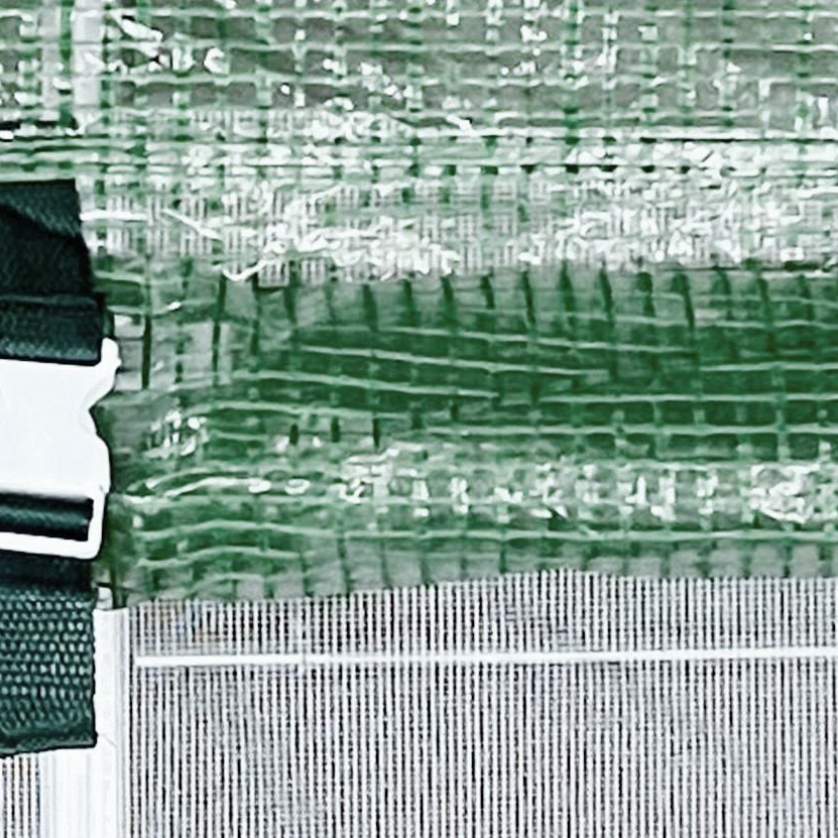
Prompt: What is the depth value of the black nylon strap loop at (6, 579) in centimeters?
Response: Roughly 64.2 centimeters.

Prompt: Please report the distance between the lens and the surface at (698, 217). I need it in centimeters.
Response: Roughly 66.1 centimeters.

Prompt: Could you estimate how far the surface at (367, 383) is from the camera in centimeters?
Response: Roughly 64.7 centimeters.

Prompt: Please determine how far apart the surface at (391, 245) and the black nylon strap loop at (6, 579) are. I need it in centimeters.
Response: Roughly 10.9 centimeters.

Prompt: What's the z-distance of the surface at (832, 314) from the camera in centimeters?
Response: Roughly 66.0 centimeters.

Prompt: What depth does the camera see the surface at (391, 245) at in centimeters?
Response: Roughly 65.7 centimeters.

